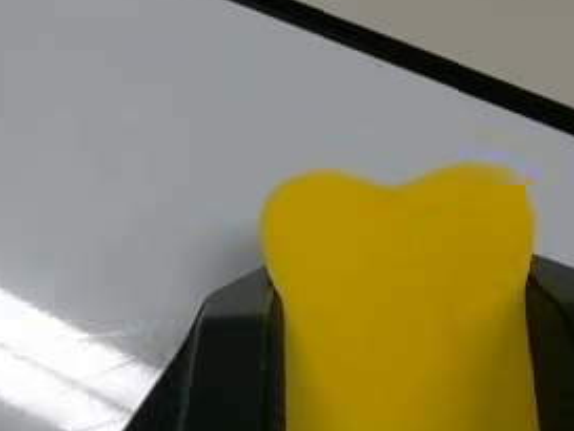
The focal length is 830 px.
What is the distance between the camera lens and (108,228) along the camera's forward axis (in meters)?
0.124

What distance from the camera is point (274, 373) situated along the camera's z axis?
0.079 m

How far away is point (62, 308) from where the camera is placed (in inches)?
4.70

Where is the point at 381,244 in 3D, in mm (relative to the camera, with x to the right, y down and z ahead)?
(11, 3, 95)

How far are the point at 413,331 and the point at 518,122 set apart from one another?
0.174 feet

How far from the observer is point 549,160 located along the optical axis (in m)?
0.126

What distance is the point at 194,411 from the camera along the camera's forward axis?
70 millimetres

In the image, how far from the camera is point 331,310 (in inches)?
3.62

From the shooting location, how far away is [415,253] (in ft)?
0.309

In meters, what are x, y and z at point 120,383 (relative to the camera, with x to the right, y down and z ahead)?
(-0.023, 0.023, 0.115)

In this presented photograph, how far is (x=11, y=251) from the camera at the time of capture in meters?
0.123

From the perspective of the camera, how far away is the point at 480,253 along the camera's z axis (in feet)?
0.310

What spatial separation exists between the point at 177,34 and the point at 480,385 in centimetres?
7.8

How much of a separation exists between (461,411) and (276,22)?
7.6 centimetres

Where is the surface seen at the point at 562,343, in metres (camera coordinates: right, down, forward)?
(0.027, 0.013, 0.080)
